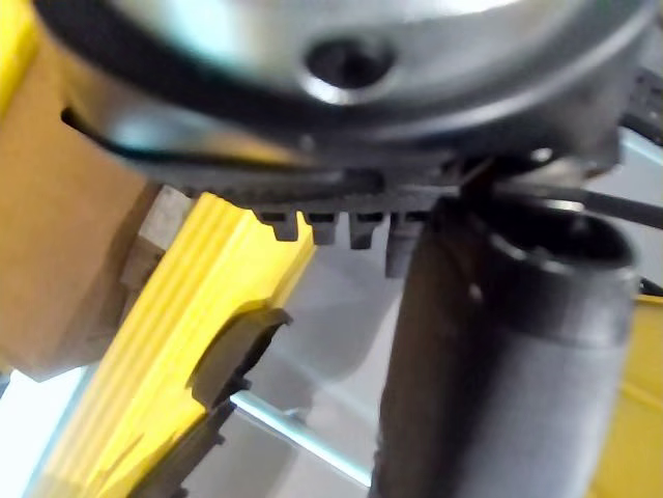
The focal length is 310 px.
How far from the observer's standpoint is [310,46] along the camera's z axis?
0.042 metres

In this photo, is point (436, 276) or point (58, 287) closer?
point (436, 276)

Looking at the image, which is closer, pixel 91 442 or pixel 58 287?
pixel 91 442

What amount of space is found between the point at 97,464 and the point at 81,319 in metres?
0.260

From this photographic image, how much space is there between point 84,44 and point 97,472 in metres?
0.376

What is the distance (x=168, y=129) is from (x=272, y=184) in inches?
0.80

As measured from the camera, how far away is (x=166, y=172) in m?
0.062

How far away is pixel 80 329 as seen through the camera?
45.8 centimetres

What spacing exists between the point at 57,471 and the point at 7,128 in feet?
1.609

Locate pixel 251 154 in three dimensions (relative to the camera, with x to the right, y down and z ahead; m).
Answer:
(-0.017, -0.020, 0.055)

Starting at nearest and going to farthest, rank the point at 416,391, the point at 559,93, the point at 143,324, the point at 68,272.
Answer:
the point at 559,93
the point at 416,391
the point at 143,324
the point at 68,272

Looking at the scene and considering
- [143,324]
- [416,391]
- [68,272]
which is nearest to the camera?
[416,391]

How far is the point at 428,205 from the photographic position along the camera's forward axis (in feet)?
0.240

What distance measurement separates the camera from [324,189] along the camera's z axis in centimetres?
6.6

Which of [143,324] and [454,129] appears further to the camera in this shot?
[143,324]

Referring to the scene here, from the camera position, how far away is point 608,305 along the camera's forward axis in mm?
42

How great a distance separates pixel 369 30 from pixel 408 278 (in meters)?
0.044

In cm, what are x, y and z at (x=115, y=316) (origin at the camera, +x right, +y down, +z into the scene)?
(-36.7, 7.8, 49.8)

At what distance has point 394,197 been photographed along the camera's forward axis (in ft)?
0.233

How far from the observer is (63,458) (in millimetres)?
277

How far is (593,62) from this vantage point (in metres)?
0.039

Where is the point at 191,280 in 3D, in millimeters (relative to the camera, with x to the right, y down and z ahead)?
(-125, 10, 253)

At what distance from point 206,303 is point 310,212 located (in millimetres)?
226
